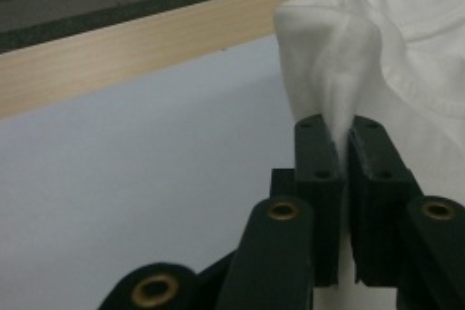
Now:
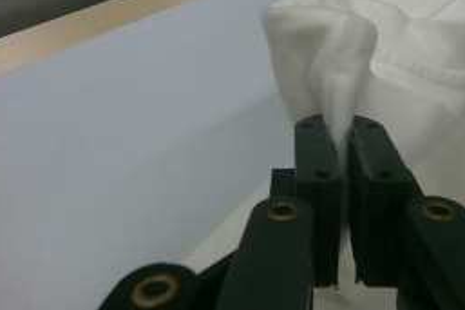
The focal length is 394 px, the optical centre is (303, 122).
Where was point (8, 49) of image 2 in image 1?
[83, 52]
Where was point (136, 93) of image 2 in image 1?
[218, 153]
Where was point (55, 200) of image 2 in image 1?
hidden
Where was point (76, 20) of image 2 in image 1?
[156, 26]
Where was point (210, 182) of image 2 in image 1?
hidden
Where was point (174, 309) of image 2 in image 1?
on the gripper
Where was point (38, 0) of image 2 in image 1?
out of view
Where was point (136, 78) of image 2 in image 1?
[218, 132]
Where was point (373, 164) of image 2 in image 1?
on the gripper
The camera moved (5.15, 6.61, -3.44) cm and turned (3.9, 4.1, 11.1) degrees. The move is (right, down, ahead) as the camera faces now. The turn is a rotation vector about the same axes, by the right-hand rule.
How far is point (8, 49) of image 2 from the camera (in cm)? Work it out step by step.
In image 1: (83, 52)
Lens distortion: small
Without the rotation = (83, 52) rotated by (-3.9, -4.1, -11.1) degrees = (39, 125)
Shift in y = 125 - 49 = 76 px
Pixels from centre = 125 - 122 = 3 px
Depth = (focal length · move down - pixels from centre · move ahead) / shift = (394 · 6.61 - 3 · (-3.44)) / 76 = (2604.34 - (-10.32)) / 76 = 2614.66 / 76 = 34.4 cm
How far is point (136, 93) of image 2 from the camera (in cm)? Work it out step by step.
In image 1: (218, 153)
Lens distortion: small
Without the rotation = (218, 153) rotated by (-3.9, -4.1, -11.1) degrees = (198, 200)
Shift in y = 200 - 93 = 107 px
Pixels from centre = 200 - 122 = 78 px
Depth = (focal length · move down - pixels from centre · move ahead) / shift = (394 · 6.61 - 78 · (-3.44)) / 107 = (2604.34 - (-268.32)) / 107 = 2872.66 / 107 = 26.8 cm
